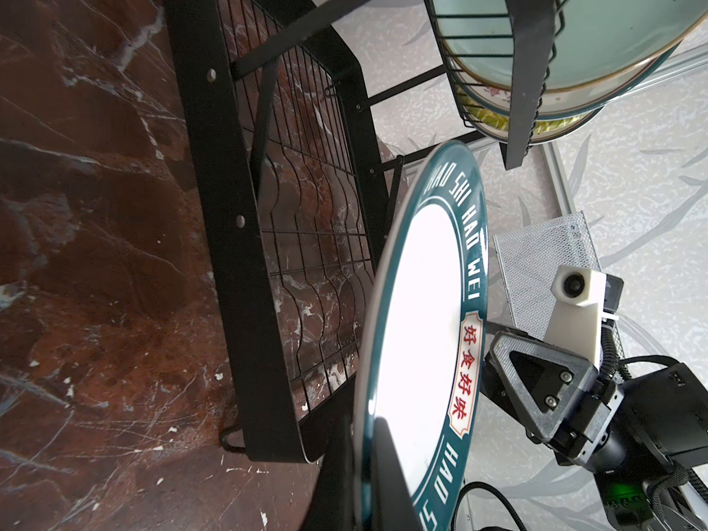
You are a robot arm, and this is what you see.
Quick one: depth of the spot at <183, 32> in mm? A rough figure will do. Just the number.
216
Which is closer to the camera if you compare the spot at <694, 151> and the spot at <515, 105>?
spot at <515, 105>
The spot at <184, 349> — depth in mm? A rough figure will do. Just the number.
214
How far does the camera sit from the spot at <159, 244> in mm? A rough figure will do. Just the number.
213
